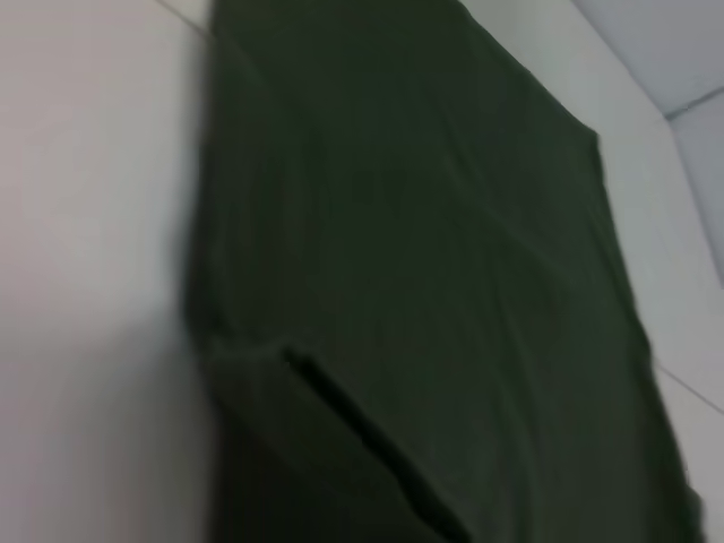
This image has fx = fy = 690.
How far into the scene is the surface at column 708, row 57, counting from the camera in millimetres? Answer in JSON.
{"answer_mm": 1071}
Is the distance from the camera to the surface at column 442, row 355 greater than the distance to the surface at column 315, row 289? Answer in JSON.
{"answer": true}
For this image, determine the depth of the surface at column 463, row 390. In millimetres, please. Answer in JSON.
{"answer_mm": 406}
Estimate how far from the lens the surface at column 145, row 175 is. In millimetres, please. Answer in JSON.
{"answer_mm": 295}
